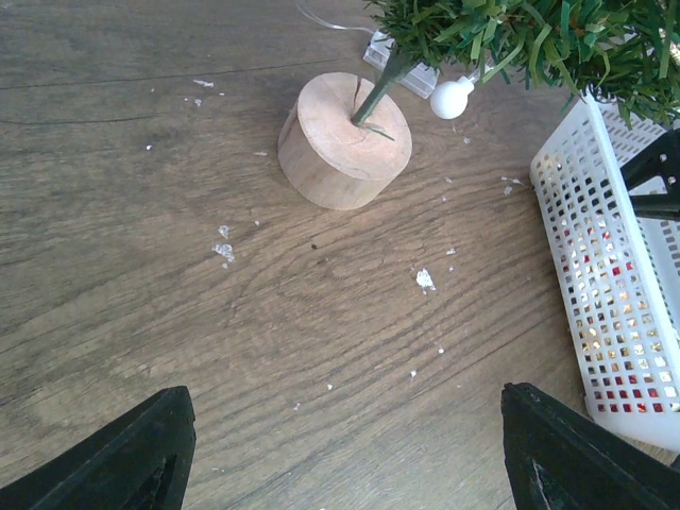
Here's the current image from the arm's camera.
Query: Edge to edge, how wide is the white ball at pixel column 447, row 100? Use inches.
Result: 0.6 inches.
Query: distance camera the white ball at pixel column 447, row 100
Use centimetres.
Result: 17.4 centimetres.
